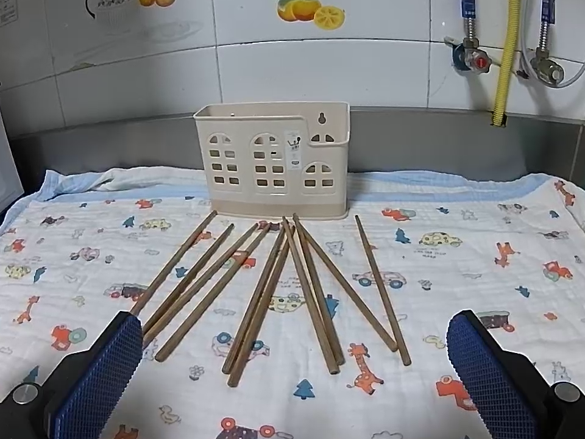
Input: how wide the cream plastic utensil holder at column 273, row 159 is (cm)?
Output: 18.9cm
